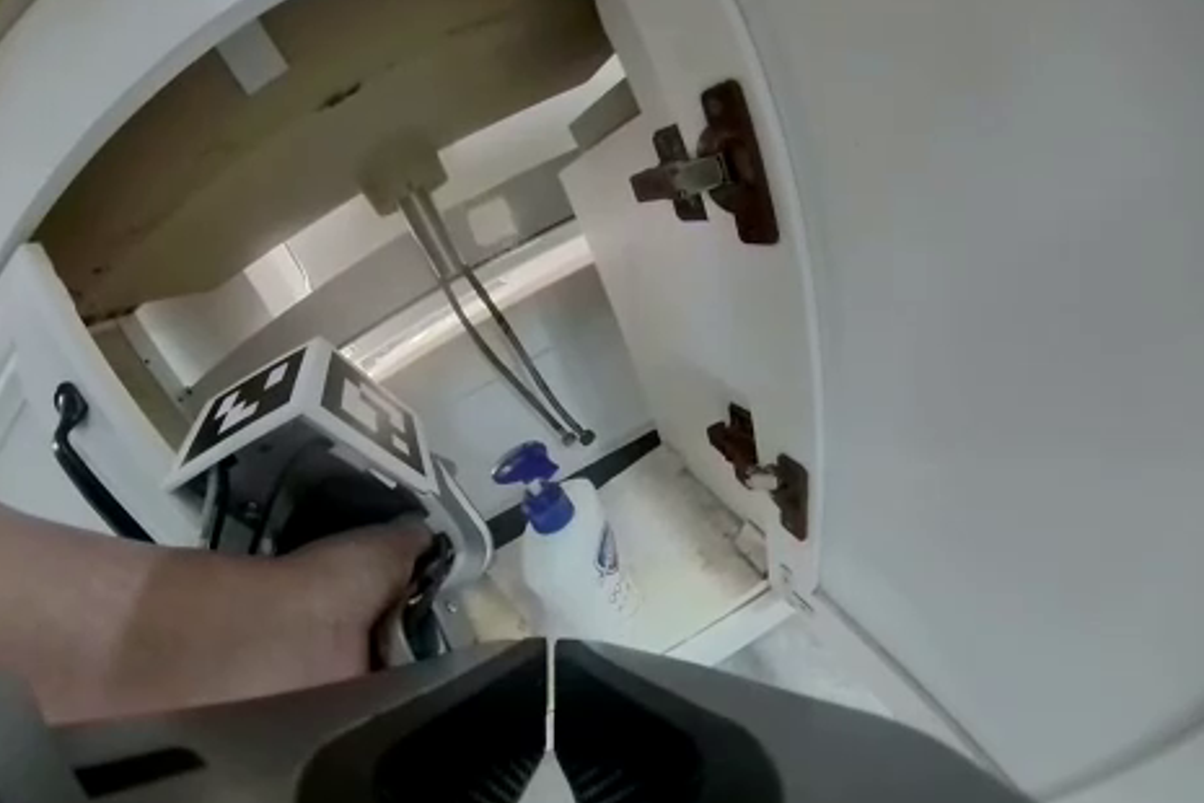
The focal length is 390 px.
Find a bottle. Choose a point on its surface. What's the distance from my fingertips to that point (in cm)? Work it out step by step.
Where the fingertips would meet: pixel (532, 625), depth: about 10.7 cm
Bottle: pixel (589, 594), depth: about 25.0 cm
Forward = object depth - fingertip depth = 25.0 - 10.7 = 14.3 cm
Right of the fingertips: about 2.9 cm
Down from the fingertips: about 4.9 cm
Total distance = sqrt(forward^2 + right^2 + down^2) = sqrt(14.3^2 + 2.9^2 + 4.9^2) = 15.4 cm
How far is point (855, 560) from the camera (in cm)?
17.8
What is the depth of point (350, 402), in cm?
13.8
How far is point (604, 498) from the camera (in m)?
0.47
